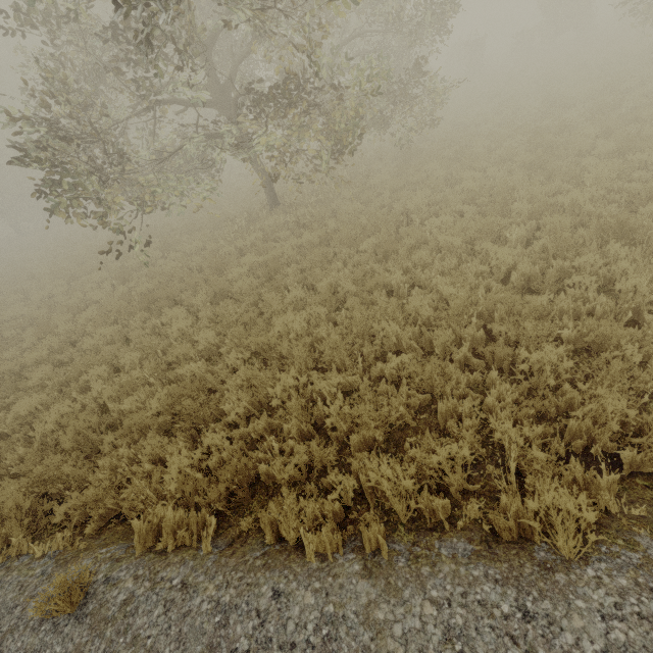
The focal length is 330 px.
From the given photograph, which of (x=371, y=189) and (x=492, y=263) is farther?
(x=371, y=189)

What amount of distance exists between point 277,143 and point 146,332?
5.66 m

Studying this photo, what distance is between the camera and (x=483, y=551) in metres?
2.87

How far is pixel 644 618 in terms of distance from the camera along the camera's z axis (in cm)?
219

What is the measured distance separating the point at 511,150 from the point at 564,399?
360 inches

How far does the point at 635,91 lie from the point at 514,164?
18.8 feet

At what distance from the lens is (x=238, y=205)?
1562 centimetres

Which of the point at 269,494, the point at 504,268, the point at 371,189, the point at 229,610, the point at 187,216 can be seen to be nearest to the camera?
the point at 229,610

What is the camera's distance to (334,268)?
7.83m

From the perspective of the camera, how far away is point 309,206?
37.4ft

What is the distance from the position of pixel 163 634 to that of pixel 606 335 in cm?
583

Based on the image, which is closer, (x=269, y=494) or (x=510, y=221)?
(x=269, y=494)

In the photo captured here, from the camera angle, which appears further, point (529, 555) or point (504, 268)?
point (504, 268)

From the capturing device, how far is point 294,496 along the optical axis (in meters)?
3.42

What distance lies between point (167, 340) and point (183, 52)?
6.06 meters

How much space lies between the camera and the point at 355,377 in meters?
4.67

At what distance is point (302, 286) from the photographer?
26.7ft

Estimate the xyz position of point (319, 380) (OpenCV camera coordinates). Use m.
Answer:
(-0.10, 0.83, 5.05)

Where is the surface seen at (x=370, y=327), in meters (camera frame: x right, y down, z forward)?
(0.77, 0.01, 5.66)

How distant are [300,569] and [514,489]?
7.39ft

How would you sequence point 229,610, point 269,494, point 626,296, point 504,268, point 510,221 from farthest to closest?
point 510,221 > point 504,268 > point 626,296 > point 269,494 > point 229,610

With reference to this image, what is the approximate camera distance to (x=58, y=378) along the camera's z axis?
300 inches
